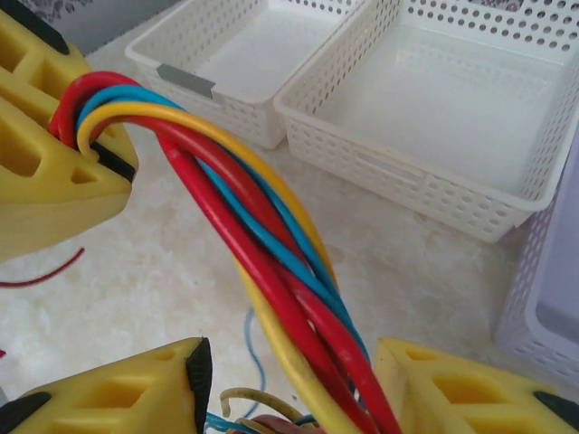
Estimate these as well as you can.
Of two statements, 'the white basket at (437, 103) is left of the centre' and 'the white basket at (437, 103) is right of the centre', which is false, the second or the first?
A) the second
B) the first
B
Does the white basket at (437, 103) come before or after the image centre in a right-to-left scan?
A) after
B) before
B
